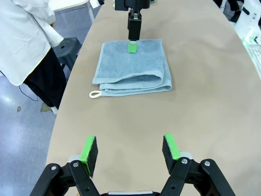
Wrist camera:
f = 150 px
The breadth of the folded grey-blue towel located at x=130, y=69 is about 19.6 cm.
The image puts the folded grey-blue towel located at x=130, y=69 at a depth of 38.7 cm.
